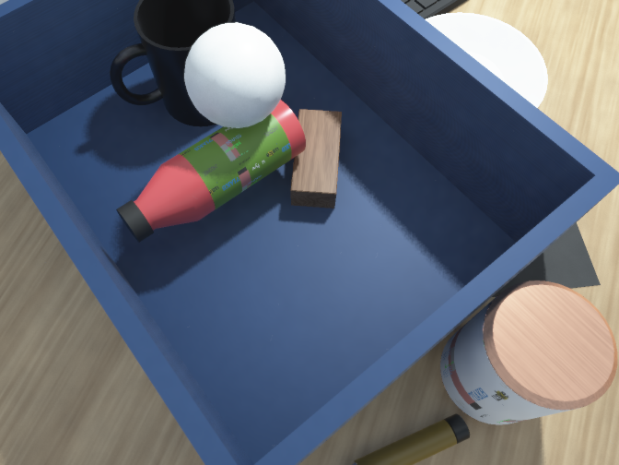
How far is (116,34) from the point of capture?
468 millimetres

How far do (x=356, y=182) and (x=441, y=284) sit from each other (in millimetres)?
115

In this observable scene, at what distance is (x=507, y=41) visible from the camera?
0.518m

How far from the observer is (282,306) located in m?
0.414

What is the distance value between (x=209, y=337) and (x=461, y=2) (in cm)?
43.3

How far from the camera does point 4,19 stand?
389mm

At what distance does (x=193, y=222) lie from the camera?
0.444m

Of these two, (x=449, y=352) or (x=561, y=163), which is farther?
(x=449, y=352)

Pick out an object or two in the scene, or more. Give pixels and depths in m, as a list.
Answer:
- can [530, 355]: 0.295 m
- bottle [214, 172]: 0.380 m
- block [317, 160]: 0.441 m
- ball [235, 75]: 0.340 m

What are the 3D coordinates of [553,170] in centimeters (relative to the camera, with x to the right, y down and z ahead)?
(16.5, -4.2, 35.8)

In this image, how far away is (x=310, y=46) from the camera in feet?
1.697

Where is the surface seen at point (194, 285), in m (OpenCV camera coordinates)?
(-0.095, 0.044, 0.420)

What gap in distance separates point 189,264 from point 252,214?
0.070 metres

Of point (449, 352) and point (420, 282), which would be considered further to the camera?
point (420, 282)

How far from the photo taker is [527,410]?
30.5 centimetres

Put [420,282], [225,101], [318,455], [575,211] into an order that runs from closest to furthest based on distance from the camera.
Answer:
[575,211]
[225,101]
[318,455]
[420,282]

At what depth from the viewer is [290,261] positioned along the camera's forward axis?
430 mm

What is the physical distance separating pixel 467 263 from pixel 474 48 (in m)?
0.233
